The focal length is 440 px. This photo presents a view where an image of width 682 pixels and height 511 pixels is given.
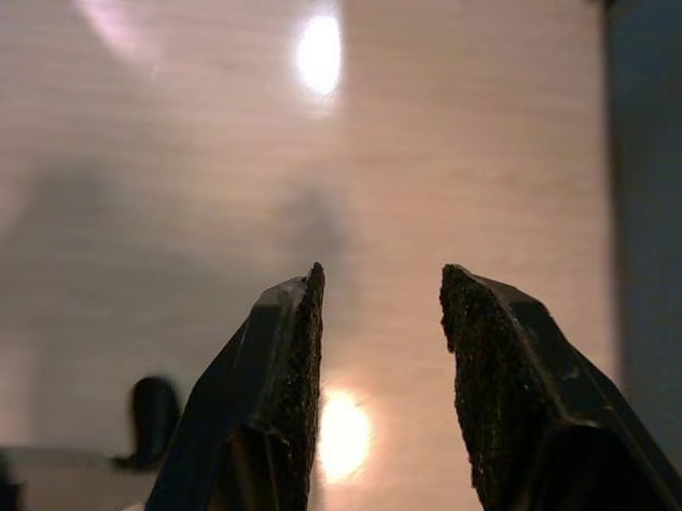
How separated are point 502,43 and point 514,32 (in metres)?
0.034

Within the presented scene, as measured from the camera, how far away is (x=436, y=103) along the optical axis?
849mm

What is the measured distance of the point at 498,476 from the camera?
0.073 meters

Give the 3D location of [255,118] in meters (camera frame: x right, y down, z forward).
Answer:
(-0.166, -0.266, 0.853)

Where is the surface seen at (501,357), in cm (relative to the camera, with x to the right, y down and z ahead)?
(2.7, 1.7, 7.5)

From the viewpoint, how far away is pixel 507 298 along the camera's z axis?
78 millimetres

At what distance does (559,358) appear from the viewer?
0.215ft

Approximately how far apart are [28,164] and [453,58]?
33.97 inches

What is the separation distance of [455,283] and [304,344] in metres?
0.042

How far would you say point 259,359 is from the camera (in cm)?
6.8

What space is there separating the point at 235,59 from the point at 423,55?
1.235 ft

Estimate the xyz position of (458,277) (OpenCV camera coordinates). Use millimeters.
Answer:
(27, 5, 100)

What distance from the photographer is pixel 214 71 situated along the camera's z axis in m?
0.870

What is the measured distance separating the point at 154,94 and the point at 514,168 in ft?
2.348

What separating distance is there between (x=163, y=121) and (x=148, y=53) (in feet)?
0.506

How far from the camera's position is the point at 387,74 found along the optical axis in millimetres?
863

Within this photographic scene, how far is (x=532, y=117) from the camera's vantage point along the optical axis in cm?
84.1

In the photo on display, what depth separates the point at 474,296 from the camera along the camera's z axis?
87 mm
